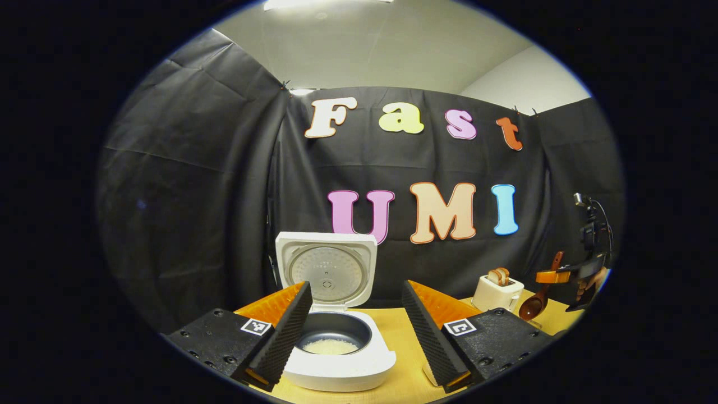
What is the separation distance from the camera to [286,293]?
11.5cm

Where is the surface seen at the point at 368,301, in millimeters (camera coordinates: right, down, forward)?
(51, 510, 723)

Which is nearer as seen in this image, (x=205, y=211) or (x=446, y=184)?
(x=205, y=211)

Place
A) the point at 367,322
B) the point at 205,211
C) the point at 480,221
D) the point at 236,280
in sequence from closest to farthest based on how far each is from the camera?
the point at 367,322, the point at 205,211, the point at 236,280, the point at 480,221

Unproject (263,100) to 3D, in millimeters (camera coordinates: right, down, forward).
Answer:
(-469, -584, 658)

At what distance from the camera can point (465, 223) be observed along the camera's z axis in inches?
27.61

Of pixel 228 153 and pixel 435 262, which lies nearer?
pixel 228 153

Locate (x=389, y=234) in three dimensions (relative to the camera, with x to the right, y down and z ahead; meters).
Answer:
(0.133, 0.142, 0.734)

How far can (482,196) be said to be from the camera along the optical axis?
2.313 ft

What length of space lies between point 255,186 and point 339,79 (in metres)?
0.909

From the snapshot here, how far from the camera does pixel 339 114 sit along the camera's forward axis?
844 millimetres

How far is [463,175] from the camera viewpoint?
714 mm

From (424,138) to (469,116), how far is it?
0.358 meters

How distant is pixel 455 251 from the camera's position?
70.5cm

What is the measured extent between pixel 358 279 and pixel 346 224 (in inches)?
15.47

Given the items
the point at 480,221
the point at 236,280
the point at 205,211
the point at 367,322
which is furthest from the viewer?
the point at 480,221

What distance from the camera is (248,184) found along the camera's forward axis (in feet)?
2.115

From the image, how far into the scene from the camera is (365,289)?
1.305ft

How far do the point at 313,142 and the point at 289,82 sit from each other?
1.834 feet

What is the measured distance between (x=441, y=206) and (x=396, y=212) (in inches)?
7.85

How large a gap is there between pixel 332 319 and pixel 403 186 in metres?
0.614

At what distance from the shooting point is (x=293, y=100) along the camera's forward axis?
0.888 meters
